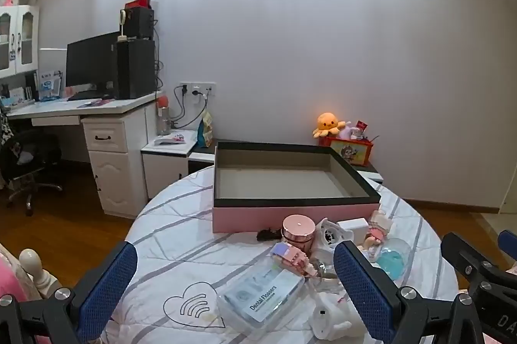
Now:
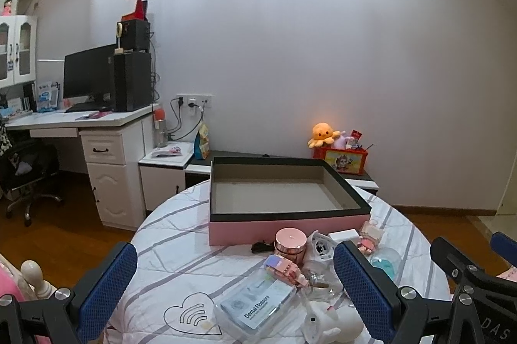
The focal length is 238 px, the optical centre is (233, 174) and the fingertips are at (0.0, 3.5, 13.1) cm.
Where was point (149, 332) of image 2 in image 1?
[147, 324]
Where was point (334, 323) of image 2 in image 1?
[345, 316]
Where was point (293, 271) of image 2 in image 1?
[302, 260]
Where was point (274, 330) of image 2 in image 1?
[281, 323]
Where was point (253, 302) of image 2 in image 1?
[259, 293]
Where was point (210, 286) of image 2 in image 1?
[213, 275]
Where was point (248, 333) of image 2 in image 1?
[253, 326]
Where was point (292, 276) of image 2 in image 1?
[300, 266]
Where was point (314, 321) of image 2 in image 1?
[323, 314]
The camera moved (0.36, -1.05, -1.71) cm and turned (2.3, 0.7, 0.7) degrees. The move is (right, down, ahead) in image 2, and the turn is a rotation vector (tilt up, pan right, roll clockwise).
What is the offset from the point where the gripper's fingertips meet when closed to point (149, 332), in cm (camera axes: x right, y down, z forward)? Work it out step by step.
In image 1: (147, 324)
Lens distortion: too large to triangulate
Depth ~ 21.3 cm
Right of the camera ~ -9.4 cm
Down from the camera ~ 17.9 cm
Offset = (right, down, depth) - fingertips = (-9.4, 17.9, 21.3) - (0.0, 3.5, 13.1) = (-9.4, 14.4, 8.2) cm
Would the fingertips close on that exact spot? no
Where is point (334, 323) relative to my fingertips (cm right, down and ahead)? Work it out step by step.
In image 1: (345, 316)
Lens distortion: too large to triangulate
Depth ~ 19.3 cm
Right of the camera ~ 10.5 cm
Down from the camera ~ 15.4 cm
Offset = (right, down, depth) - fingertips = (10.5, 15.4, 19.3) - (0.0, 3.5, 13.1) = (10.5, 11.9, 6.2) cm
Would the fingertips close on that exact spot? no
